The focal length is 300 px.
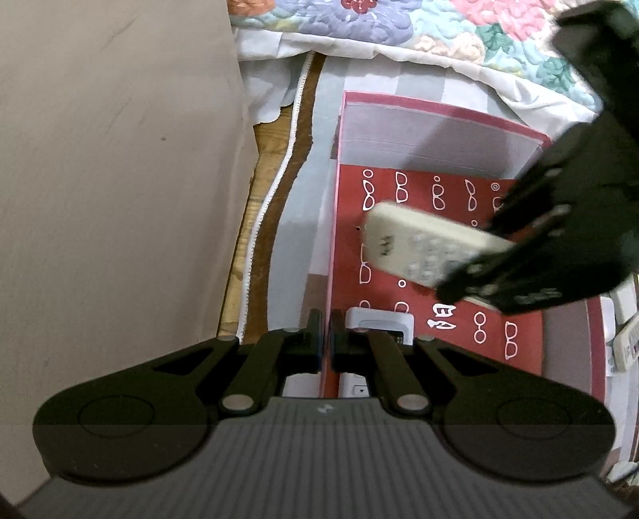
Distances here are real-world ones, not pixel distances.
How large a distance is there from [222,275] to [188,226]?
7.9 centimetres

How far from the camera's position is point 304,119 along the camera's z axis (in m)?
0.339

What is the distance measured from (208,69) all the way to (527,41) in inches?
14.54

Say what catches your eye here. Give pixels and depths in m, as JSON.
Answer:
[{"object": "floral quilt", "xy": [399, 28], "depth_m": 0.248}]

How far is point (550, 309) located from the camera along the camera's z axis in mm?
202

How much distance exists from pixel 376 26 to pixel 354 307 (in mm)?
273

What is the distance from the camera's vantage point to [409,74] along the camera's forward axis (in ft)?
1.056

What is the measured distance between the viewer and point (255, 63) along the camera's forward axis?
0.272m

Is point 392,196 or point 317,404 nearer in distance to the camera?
point 317,404

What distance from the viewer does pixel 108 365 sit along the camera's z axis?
10.3 cm

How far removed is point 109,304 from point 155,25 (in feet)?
0.441

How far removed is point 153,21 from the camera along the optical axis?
0.309 ft

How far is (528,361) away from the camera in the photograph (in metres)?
0.201

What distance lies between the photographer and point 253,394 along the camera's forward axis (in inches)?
2.43

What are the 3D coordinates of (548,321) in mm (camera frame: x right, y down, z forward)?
(199, 66, 201)

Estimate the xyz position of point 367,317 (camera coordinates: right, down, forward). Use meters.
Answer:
(0.032, 0.050, 0.206)

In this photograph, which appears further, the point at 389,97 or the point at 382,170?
the point at 382,170

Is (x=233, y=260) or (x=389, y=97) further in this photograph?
(x=233, y=260)
